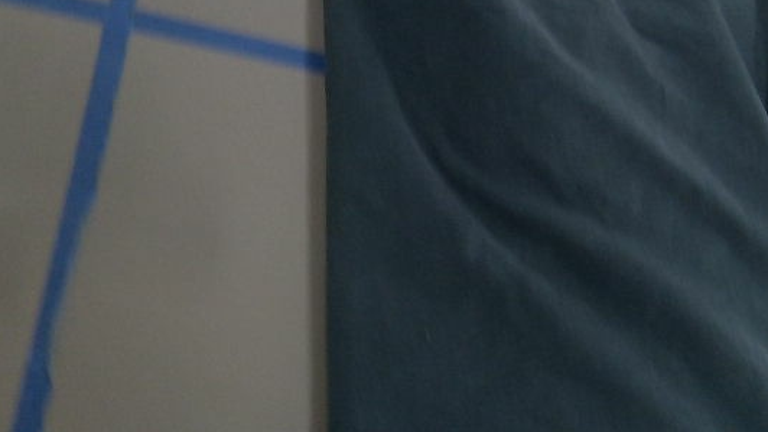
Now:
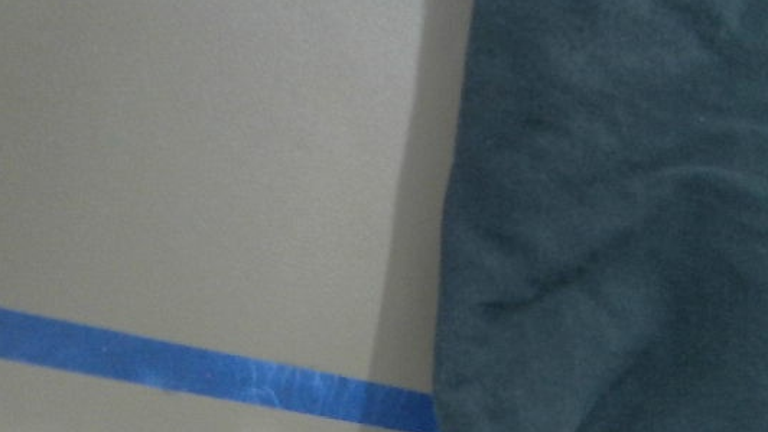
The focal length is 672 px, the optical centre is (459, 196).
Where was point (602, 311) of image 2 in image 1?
out of view
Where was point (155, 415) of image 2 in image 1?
out of view
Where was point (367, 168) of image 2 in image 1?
out of view
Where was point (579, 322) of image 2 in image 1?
out of view
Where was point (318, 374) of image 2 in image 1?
out of view
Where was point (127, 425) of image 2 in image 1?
out of view
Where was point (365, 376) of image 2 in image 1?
out of view
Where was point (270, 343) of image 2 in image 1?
out of view
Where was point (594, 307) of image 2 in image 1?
out of view
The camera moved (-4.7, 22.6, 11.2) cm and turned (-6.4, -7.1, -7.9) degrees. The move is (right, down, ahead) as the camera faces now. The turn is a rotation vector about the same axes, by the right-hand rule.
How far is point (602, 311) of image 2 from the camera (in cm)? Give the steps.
Match in image 1: out of view, so can't triangulate
Depth ≈ 17.2 cm
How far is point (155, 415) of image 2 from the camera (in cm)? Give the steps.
Match in image 1: out of view, so can't triangulate
Depth ≈ 14.6 cm
